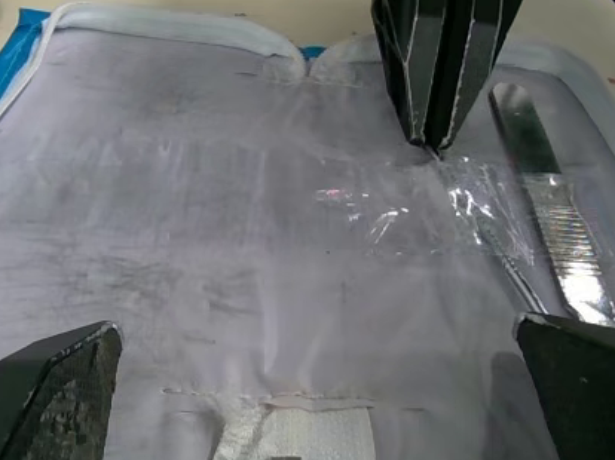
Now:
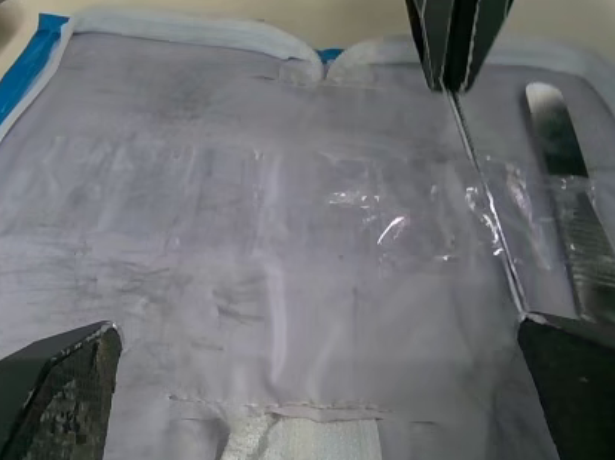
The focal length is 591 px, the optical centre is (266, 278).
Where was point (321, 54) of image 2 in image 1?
[303, 51]
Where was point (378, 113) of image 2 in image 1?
[361, 110]
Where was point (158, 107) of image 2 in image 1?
[143, 104]
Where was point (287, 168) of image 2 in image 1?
[273, 164]
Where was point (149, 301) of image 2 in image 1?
[140, 297]
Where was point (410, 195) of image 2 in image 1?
[394, 193]
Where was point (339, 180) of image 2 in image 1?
[325, 175]
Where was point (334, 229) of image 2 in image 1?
[322, 223]
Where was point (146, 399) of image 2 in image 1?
[140, 393]
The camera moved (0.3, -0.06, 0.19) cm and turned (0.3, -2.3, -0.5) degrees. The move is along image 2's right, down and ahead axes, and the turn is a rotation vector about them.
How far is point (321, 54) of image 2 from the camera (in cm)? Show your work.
In image 1: (303, 51)
Lens distortion: small
Corrected for the turn = (303, 51) rotated by (-0.3, 2.3, 0.5) degrees = (329, 54)
Shift in x = 329 − 321 = 8 px, too small to triangulate
Depth by eye ≈ 19.4 cm
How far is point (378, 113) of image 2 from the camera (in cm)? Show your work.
In image 1: (361, 110)
Lens distortion: small
Corrected for the turn = (361, 110) rotated by (-0.3, 2.3, 0.5) degrees = (387, 113)
Shift in x = 387 − 378 = 9 px, too small to triangulate
Depth by eye ≈ 16.6 cm
